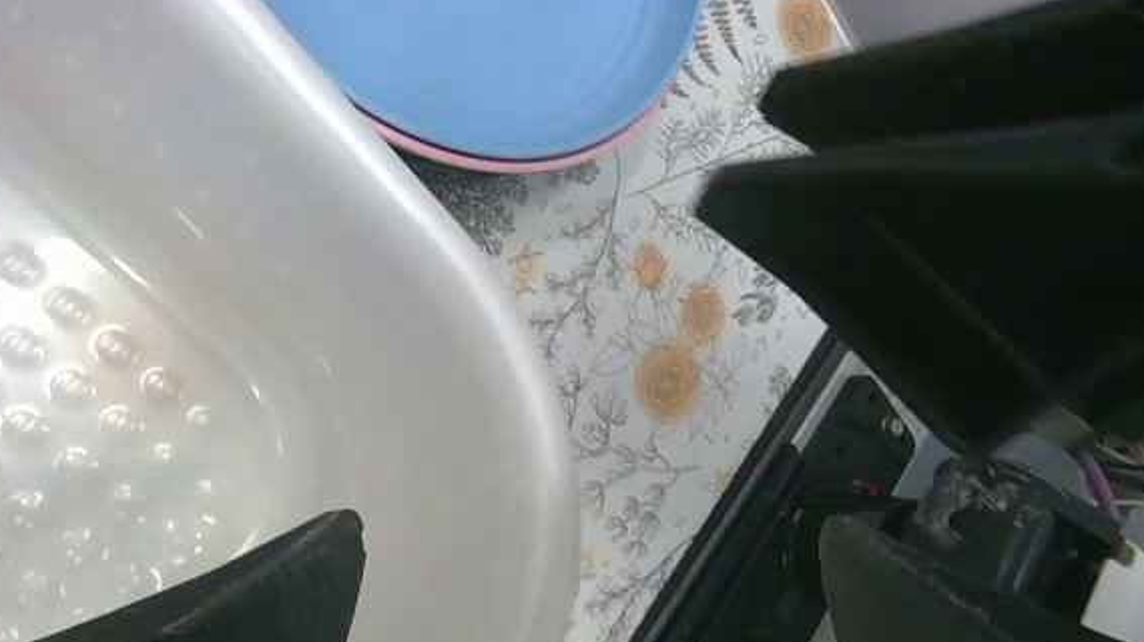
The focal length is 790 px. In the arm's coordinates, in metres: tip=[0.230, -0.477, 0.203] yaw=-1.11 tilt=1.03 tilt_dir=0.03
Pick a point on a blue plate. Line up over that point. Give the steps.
Blue plate: at (512, 55)
Spot straight below the gripper: (486, 517)
Gap right in the image ≈ 0.060 m
Gap up in the image ≈ 0.168 m
Image right, in the arm's axes = (cos(yaw), sin(yaw)) = (cos(-1.11), sin(-1.11)) = (0.445, -0.896)
Image up, in the arm's axes = (-sin(yaw), cos(yaw)) = (0.896, 0.445)
Move = gap right * image right + gap up * image up = 0.060 * (0.445, -0.896) + 0.168 * (0.896, 0.445) = (0.177, 0.021) m
Target = tip + move = (0.230, -0.477) + (0.177, 0.021) = (0.407, -0.456) m
Distance to move = sqrt(0.177^2 + 0.021^2) = 0.178 m
Lined up already (within 0.02 m)? 0.178 >= 0.02, so no
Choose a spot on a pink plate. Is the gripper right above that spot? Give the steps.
Pink plate: at (422, 151)
Spot straight below the gripper: (486, 517)
Gap right in the image ≈ 0.016 m (measured parallel to the ground, though from here the point appears left of the landing spot)
Gap up in the image ≈ 0.115 m
Image right, in the arm's axes = (cos(yaw), sin(yaw)) = (cos(-1.11), sin(-1.11)) = (0.445, -0.896)
Image up, in the arm's axes = (-sin(yaw), cos(yaw)) = (0.896, 0.445)
Move = gap right * image right + gap up * image up = 0.016 * (0.445, -0.896) + 0.115 * (0.896, 0.445) = (0.110, 0.037) m
Target = tip + move = (0.230, -0.477) + (0.110, 0.037) = (0.340, -0.440) m
Distance to move = sqrt(0.110^2 + 0.037^2) = 0.116 m
Lined up (within 0.02 m)? 0.116 >= 0.02, so no
